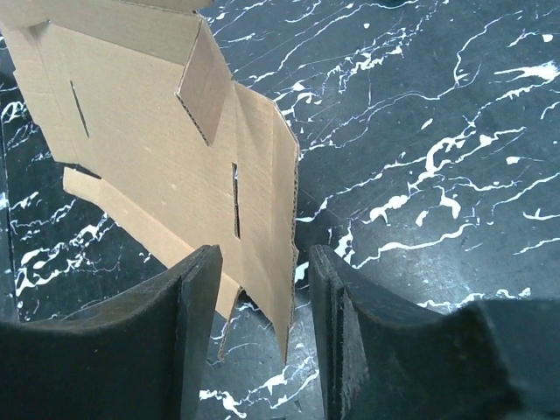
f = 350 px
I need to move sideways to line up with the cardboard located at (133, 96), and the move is 3.2 in to the left.
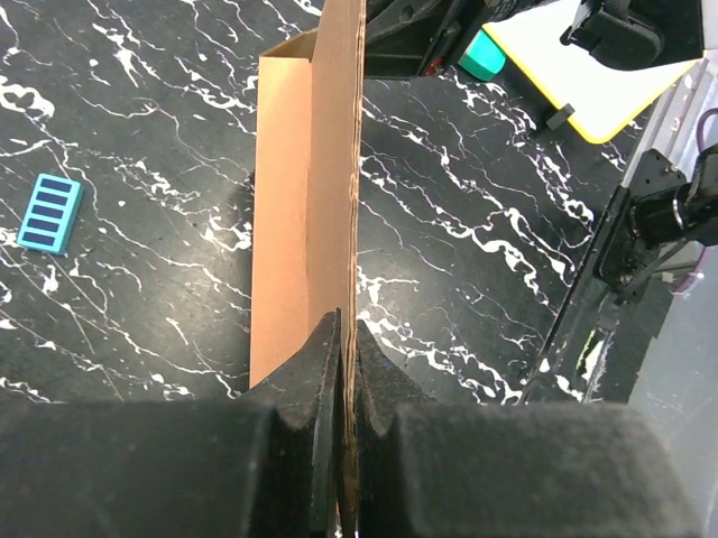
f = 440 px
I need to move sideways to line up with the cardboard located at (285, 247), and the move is 1.3 in to the left.
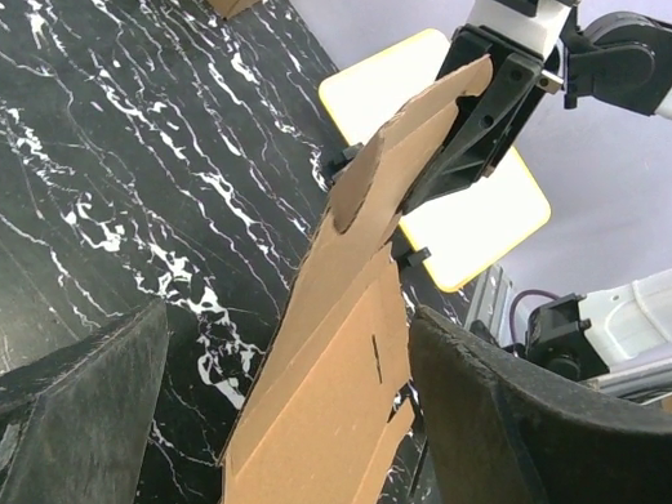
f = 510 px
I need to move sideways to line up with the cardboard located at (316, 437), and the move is 0.7 in to the right.
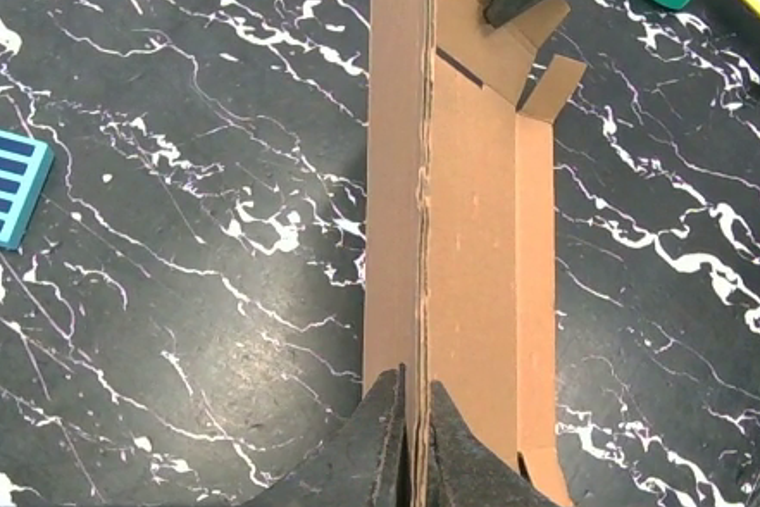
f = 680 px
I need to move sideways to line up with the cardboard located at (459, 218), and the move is 0.7 in to the right.
